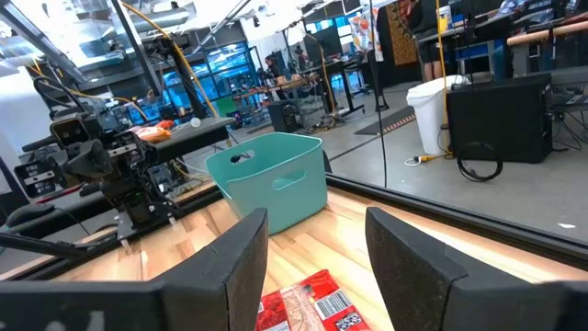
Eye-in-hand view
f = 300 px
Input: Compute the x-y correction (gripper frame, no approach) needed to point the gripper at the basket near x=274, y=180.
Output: It's 3.8 cm to the left and 13.0 cm down.
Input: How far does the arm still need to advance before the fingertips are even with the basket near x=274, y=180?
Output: Looks like 33.5 cm.
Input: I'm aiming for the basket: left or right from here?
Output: Left.
